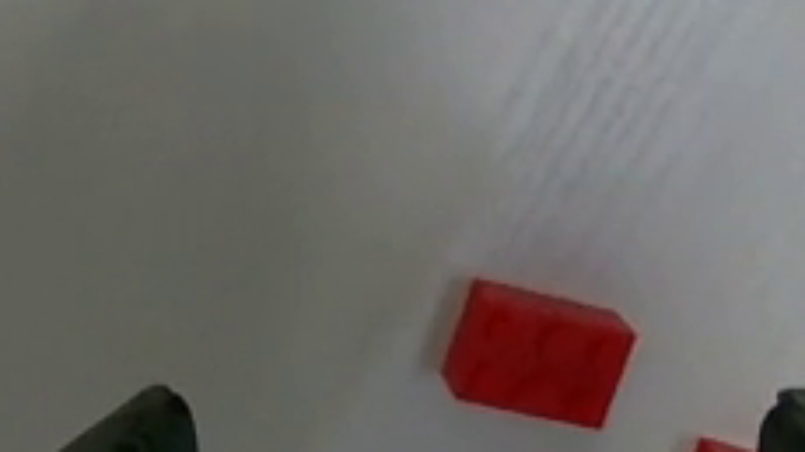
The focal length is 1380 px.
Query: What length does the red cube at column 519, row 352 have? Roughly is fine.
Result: 25 mm
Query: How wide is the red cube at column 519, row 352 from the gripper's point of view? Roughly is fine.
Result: 17 mm
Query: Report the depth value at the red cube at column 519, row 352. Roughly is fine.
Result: 196 mm
